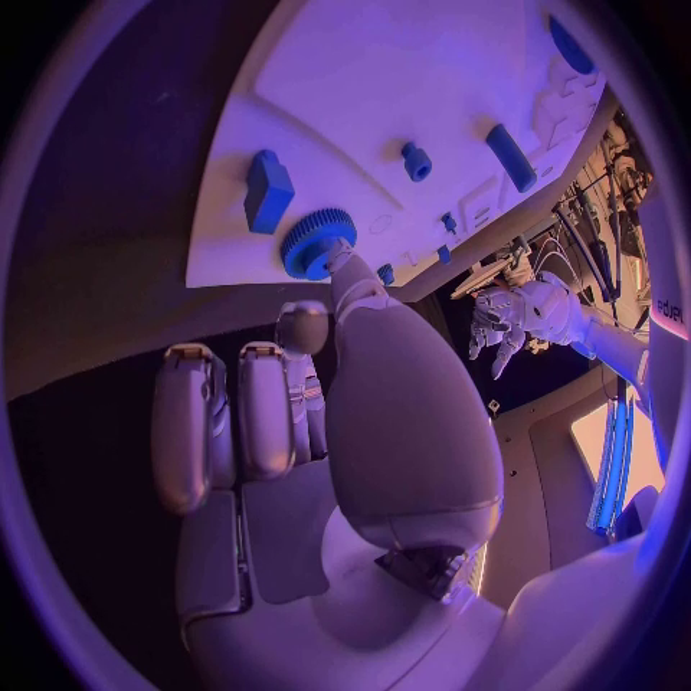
So how far away from us is pixel 307,136 in this picture? Use metres. Return JSON.
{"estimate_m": 0.069}

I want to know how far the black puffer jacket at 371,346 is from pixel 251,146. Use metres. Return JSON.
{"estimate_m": null}

In this picture, how far from the camera is the block at 268,189? Use metres. Return JSON.
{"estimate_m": 0.063}

More than 0.3 m between the camera and the gear at 315,241? Return JSON.
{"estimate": false}

How far back from the lens is pixel 455,336? Use metres. Return JSON.
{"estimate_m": 2.259}

